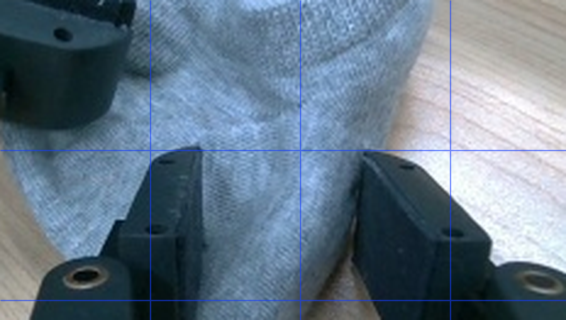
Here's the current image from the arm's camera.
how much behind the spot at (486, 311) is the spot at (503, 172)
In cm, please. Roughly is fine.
5
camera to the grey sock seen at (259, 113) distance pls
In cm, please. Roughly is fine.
10
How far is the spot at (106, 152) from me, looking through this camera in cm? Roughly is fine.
10
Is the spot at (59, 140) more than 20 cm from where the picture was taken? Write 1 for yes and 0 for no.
0
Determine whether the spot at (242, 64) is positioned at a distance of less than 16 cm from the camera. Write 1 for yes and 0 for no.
1
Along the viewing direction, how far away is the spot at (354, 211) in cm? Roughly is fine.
9
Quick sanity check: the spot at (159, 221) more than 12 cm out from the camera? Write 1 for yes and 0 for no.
0
